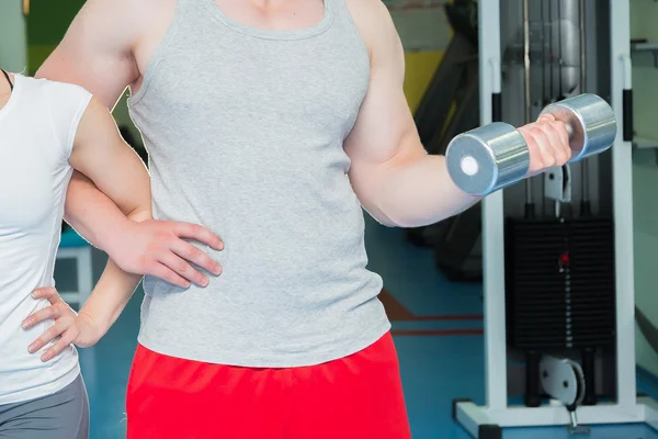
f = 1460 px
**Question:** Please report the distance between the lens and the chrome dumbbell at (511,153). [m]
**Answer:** 2.05 m

